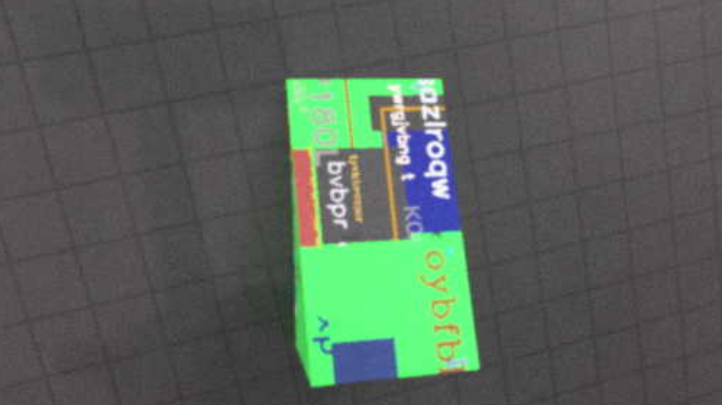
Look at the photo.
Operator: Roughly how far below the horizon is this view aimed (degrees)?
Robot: 76
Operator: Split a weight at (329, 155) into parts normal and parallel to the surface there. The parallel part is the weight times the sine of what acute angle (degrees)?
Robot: 22
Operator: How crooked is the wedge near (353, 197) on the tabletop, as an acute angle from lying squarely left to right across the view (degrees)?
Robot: 89
